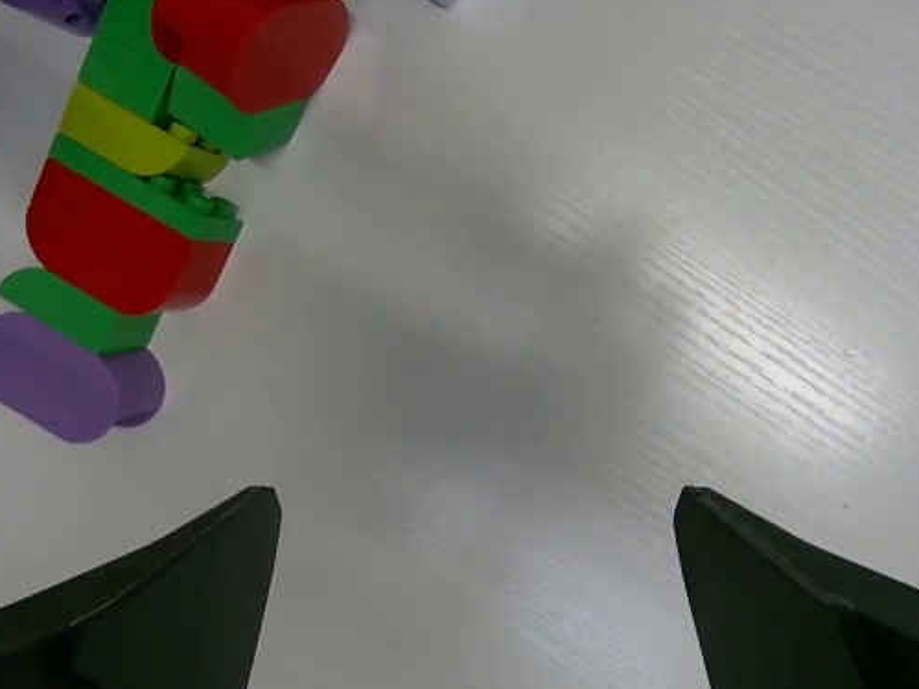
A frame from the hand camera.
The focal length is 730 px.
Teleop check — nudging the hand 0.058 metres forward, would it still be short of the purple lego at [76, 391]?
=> Yes.
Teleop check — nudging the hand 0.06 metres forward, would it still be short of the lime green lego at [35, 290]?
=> Yes.
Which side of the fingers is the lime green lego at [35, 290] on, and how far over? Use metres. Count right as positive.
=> -0.167
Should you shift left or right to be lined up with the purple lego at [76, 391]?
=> left
